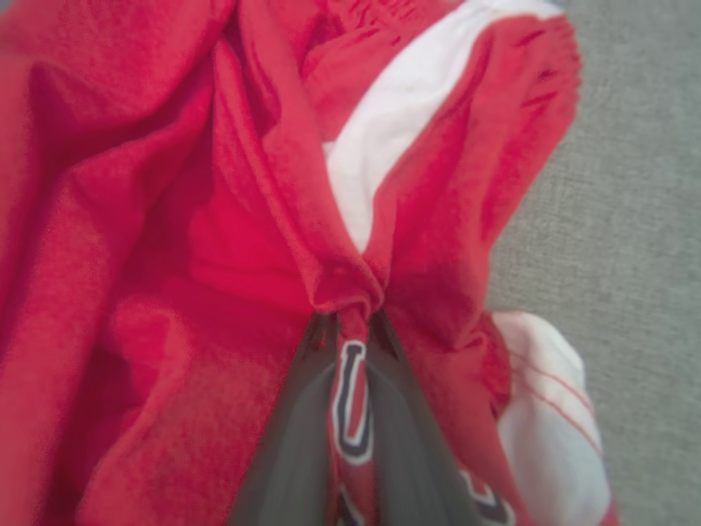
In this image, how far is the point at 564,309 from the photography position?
10.5 cm

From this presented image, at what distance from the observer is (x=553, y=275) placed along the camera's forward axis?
10.8cm

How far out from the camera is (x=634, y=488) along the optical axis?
9.6 centimetres

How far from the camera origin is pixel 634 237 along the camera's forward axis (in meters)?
0.108

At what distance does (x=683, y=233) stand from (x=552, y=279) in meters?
0.046

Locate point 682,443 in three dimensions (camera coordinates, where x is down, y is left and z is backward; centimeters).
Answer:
(5.1, -9.3, -9.6)

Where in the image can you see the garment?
(131, 219)

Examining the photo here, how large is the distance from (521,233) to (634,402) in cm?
5.7

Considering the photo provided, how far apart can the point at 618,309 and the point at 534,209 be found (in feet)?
0.125

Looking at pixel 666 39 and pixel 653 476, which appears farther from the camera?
pixel 666 39

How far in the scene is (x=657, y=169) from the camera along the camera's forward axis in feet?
0.370

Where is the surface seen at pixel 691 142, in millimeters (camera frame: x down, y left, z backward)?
(-40, -115, -114)

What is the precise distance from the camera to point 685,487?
0.310 feet

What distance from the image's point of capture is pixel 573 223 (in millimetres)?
110

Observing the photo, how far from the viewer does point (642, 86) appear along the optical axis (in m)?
0.120

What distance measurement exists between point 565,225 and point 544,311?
0.028 m

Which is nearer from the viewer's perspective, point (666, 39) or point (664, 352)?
point (664, 352)
